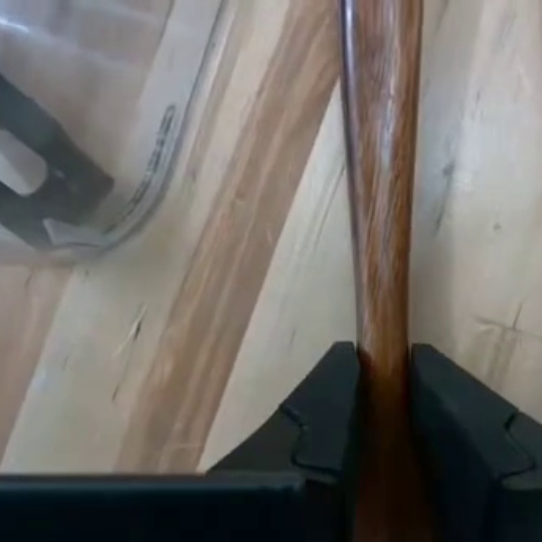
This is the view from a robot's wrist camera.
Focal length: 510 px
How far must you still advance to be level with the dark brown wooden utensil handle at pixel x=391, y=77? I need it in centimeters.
1.0 centimeters
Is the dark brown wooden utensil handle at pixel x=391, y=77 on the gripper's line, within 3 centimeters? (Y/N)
N
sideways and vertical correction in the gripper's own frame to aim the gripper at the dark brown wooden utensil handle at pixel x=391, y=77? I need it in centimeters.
0.1 centimeters right; 6.0 centimeters up
